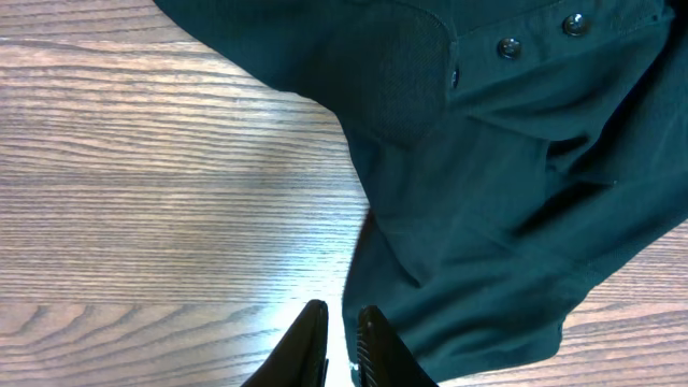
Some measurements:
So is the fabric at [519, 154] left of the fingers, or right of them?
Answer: right
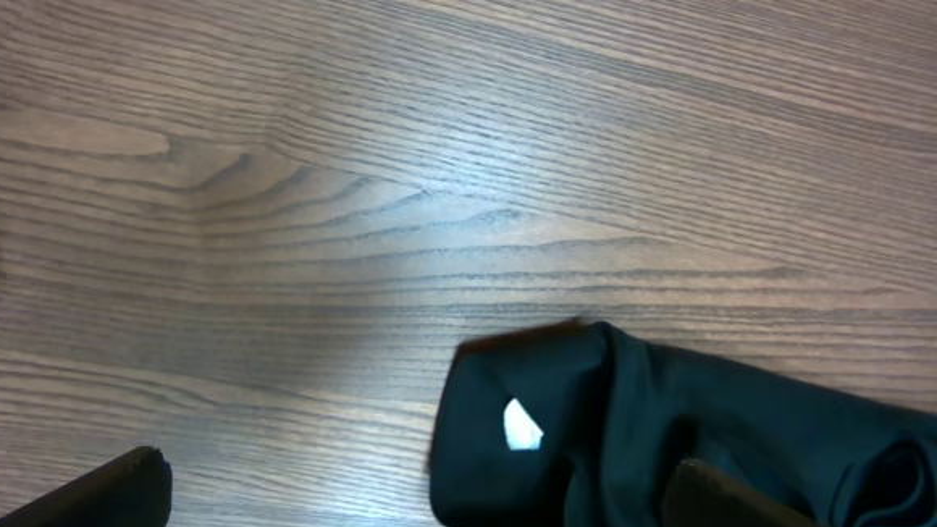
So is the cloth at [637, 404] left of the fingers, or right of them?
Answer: right
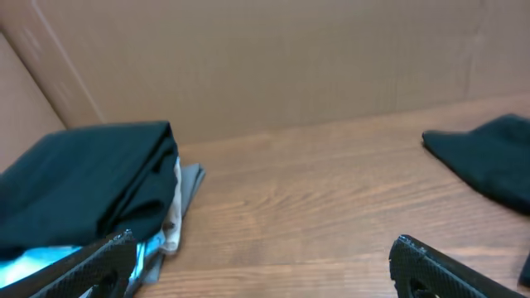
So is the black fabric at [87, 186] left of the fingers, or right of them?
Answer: left
